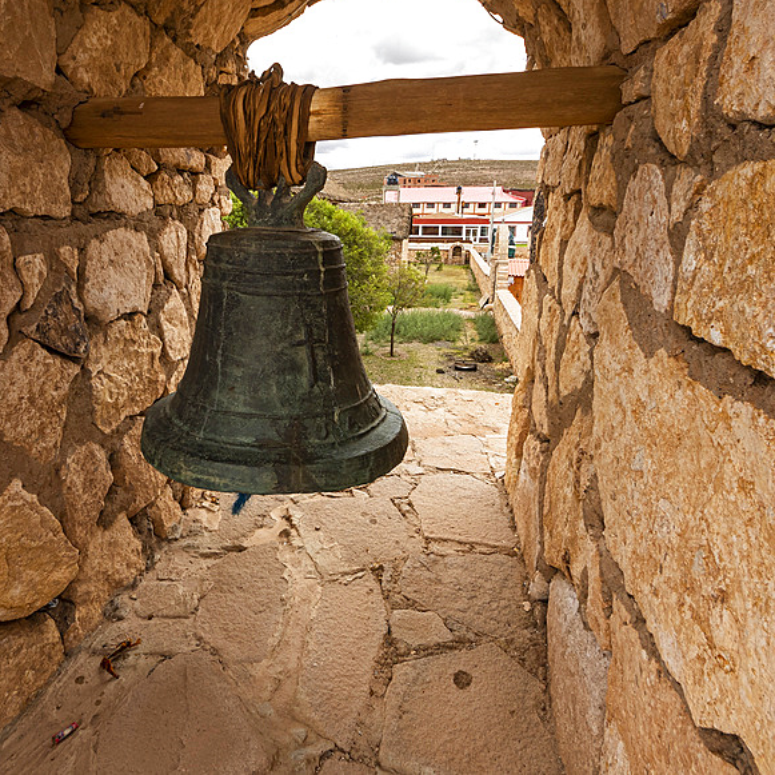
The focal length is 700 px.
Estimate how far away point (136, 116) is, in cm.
182.7
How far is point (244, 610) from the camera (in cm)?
227.8
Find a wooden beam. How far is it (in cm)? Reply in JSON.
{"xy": [368, 111], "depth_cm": 152.1}
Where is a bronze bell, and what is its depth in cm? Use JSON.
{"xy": [274, 375], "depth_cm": 127.8}
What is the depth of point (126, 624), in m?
2.215
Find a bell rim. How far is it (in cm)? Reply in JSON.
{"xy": [275, 459], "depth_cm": 119.8}
